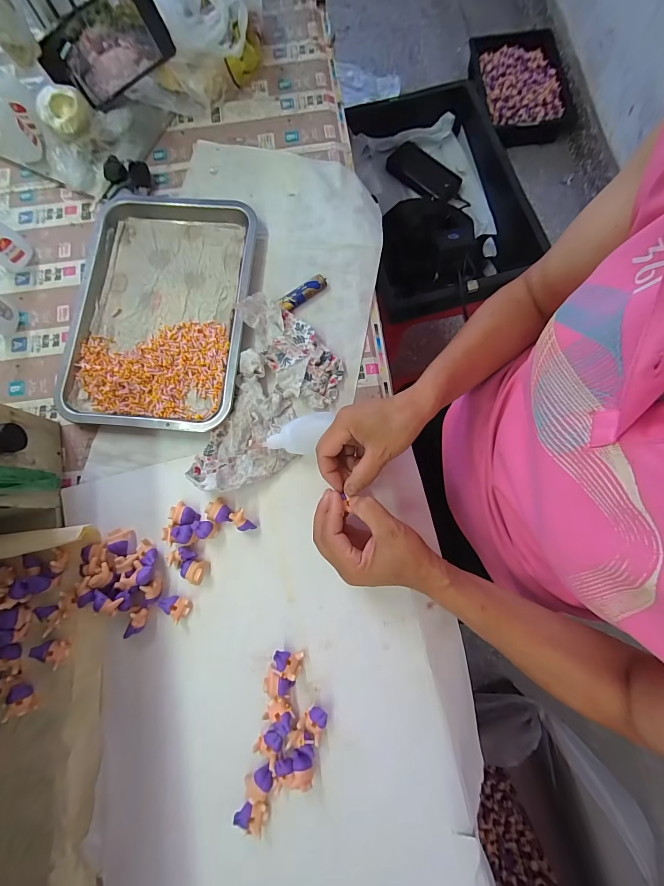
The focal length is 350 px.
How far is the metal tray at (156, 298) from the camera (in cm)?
43.5
